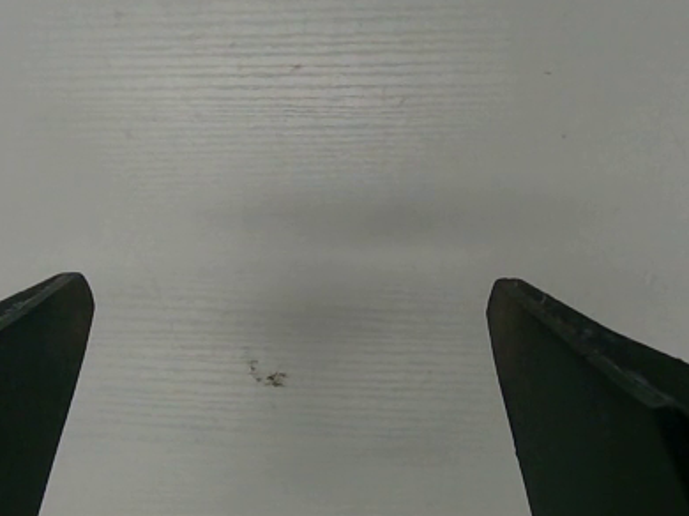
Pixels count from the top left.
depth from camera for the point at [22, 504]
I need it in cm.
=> Estimated at 11.7 cm.
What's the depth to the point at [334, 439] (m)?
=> 0.298 m from the camera.
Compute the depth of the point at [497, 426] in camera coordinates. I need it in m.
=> It's roughly 0.299 m from the lens.
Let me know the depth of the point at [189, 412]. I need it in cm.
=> I'd say 29.4 cm.
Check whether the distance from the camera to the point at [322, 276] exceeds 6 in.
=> yes
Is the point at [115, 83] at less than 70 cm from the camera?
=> yes
